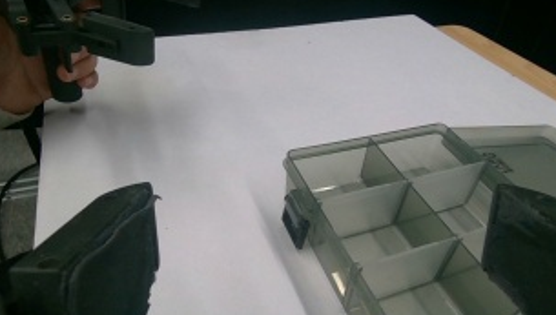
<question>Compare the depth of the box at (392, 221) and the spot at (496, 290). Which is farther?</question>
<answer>It would be the box at (392, 221).</answer>
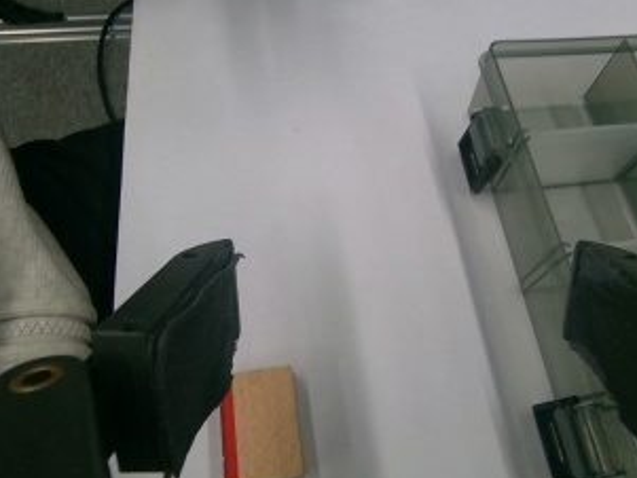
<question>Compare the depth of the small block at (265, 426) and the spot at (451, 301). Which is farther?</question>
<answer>It would be the spot at (451, 301).</answer>
